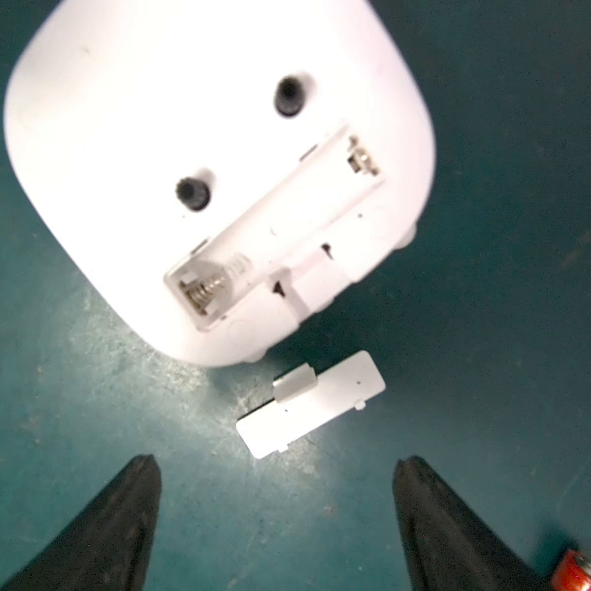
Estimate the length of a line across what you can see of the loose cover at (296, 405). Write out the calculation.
True span: about 5.9 cm
Endpoints: (240, 435), (375, 364)
Span in pixels = sqrt((375 - 240)^2 + (435 - 364)^2) = 153 px
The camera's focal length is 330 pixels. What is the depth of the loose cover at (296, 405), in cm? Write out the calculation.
Distance = focal length * true span / span in pixels = 330 * 5.9 / 153 = 12.7 cm
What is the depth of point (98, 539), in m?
0.068
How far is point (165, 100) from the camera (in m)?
0.093
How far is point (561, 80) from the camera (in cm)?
10.6
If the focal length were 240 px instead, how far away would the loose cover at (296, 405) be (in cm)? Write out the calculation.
Distance = focal length * true span / span in pixels = 240 * 5.9 / 153 = 9.3 cm
